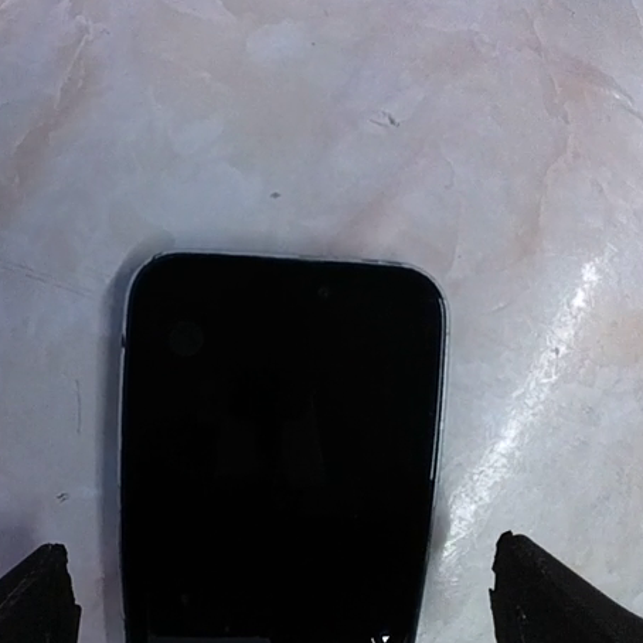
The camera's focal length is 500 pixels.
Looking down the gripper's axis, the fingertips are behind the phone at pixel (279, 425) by 23 millimetres.
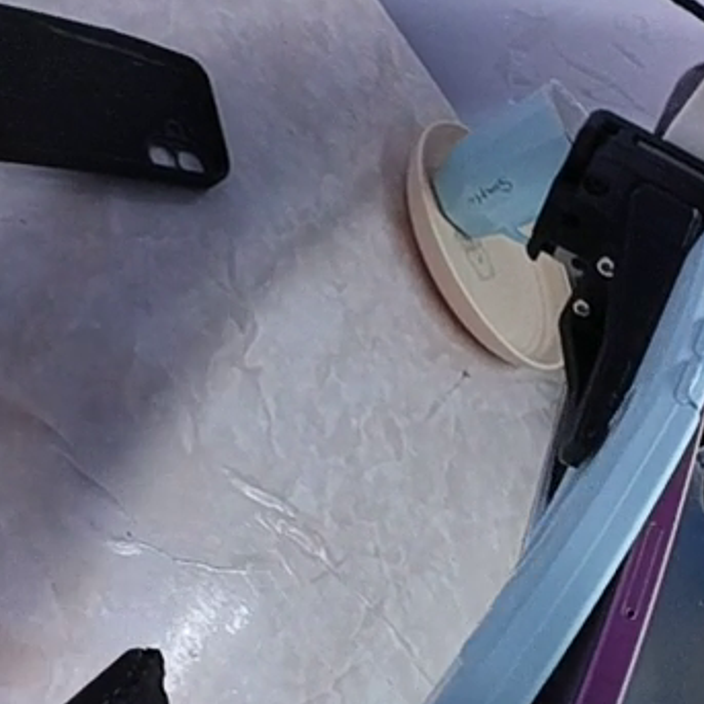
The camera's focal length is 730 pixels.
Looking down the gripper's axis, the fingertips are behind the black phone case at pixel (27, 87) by 210 millimetres.
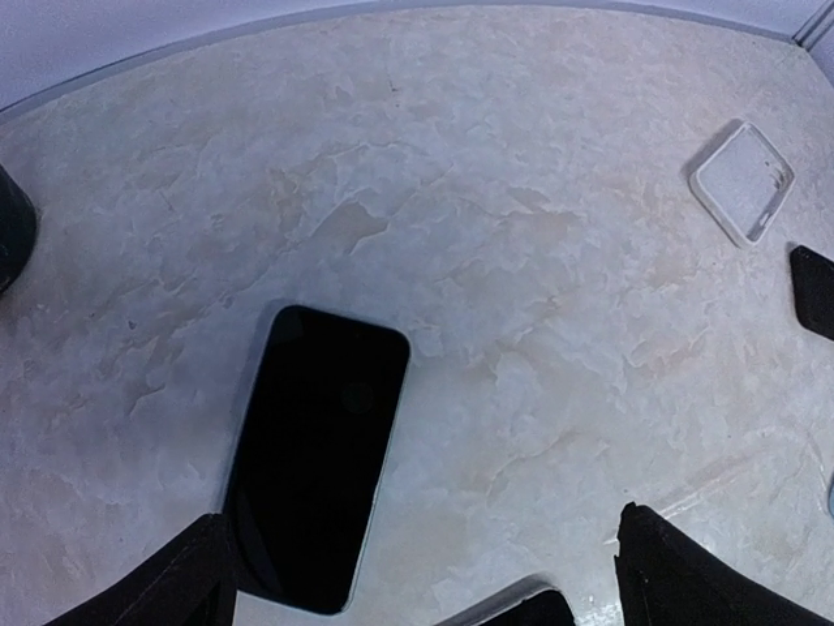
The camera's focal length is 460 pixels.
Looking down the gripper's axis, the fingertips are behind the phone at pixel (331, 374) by 122 millimetres.
